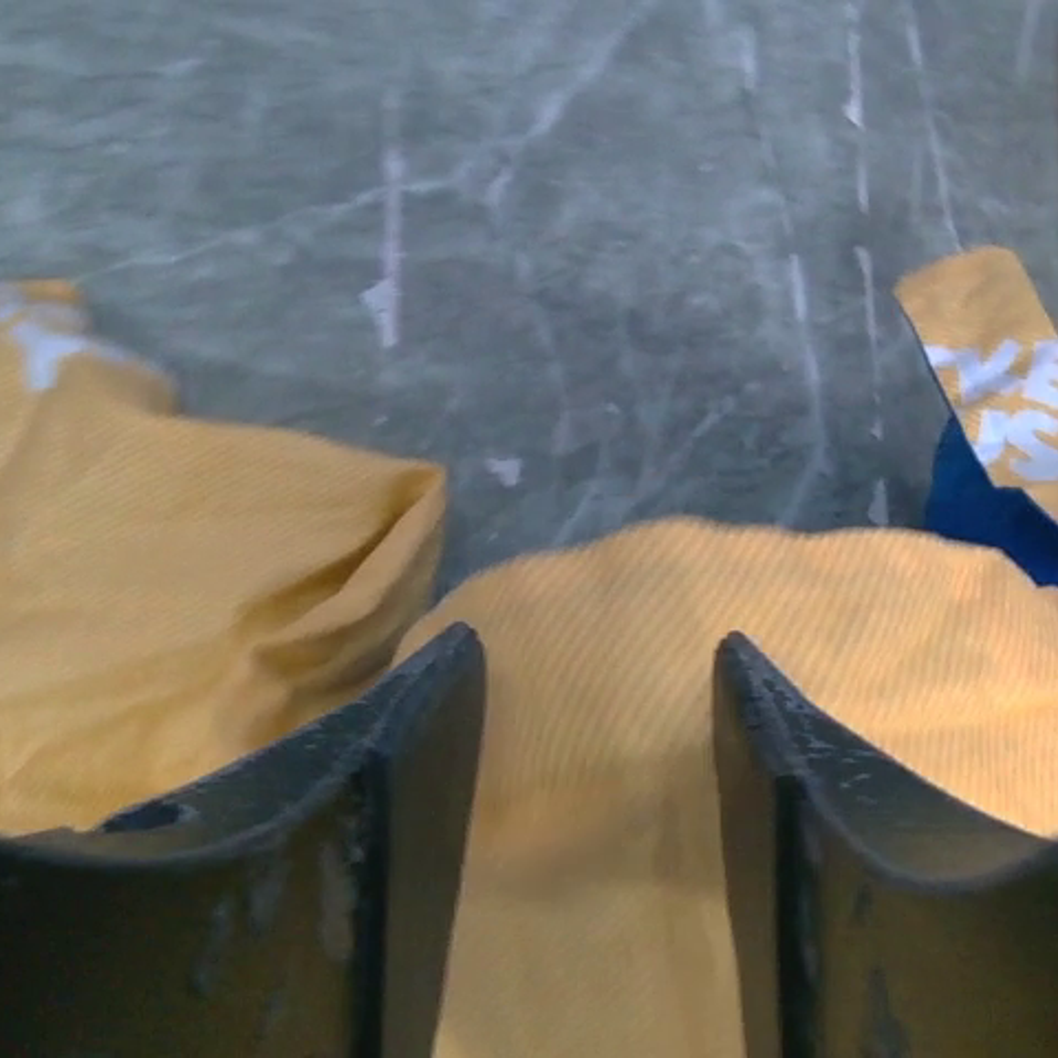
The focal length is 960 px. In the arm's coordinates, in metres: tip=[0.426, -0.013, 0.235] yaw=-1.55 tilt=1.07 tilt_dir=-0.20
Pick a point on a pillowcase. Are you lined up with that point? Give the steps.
Pillowcase: pixel (148, 596)
Where the gripper would land if lowered vertically: (556, 648)
Offset right in the picture: about -0.082 m
Offset up in the picture: about 0.016 m
Picture right, in the arm's axes = (cos(yaw), sin(yaw)) = (cos(-1.55), sin(-1.55)) = (0.021, -1.000)
Picture up, in the arm's axes = (-sin(yaw), cos(yaw)) = (1.000, 0.021)
Move = offset right * picture right + offset up * picture up = -0.082 * (0.021, -1.000) + 0.016 * (1.000, 0.021) = (0.014, 0.082) m
New position = tip + move = (0.426, -0.013) + (0.014, 0.082) = (0.440, 0.069) m
Distance to move = sqrt(0.014^2 + 0.082^2) = 0.083 m
Lined up (within 0.02 m)? 0.083 >= 0.02, so no
